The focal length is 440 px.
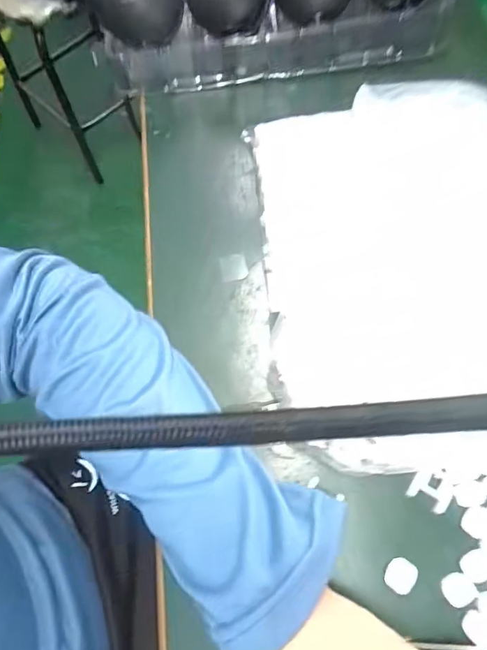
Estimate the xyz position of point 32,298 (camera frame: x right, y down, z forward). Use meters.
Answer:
(-0.122, -0.015, 0.257)

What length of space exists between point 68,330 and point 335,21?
1.140 feet

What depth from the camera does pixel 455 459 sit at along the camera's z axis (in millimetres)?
266

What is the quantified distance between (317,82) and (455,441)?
343 mm

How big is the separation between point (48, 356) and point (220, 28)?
32.2cm

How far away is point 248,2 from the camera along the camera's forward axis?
0.358m

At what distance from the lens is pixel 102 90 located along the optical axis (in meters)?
1.390

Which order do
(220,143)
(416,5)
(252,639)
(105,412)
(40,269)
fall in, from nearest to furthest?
1. (252,639)
2. (105,412)
3. (40,269)
4. (416,5)
5. (220,143)

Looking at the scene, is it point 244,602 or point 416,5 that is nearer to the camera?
point 244,602

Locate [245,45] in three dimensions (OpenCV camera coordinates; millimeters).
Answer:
(3, -250, 389)

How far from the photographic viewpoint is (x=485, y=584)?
242mm

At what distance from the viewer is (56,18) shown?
1.016 metres

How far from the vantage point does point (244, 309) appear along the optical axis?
32.4 centimetres

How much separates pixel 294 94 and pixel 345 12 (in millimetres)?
77

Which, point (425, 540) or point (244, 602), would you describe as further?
point (425, 540)

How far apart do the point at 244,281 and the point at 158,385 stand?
11.7 cm

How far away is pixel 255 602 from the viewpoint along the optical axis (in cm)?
19.1

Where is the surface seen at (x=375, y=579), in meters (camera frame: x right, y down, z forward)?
(0.075, 0.144, 0.246)

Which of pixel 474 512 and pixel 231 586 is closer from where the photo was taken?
pixel 231 586

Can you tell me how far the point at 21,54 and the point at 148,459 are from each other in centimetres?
135.1

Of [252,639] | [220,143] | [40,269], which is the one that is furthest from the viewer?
[220,143]

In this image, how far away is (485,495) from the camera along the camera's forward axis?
257mm

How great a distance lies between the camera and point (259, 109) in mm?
431
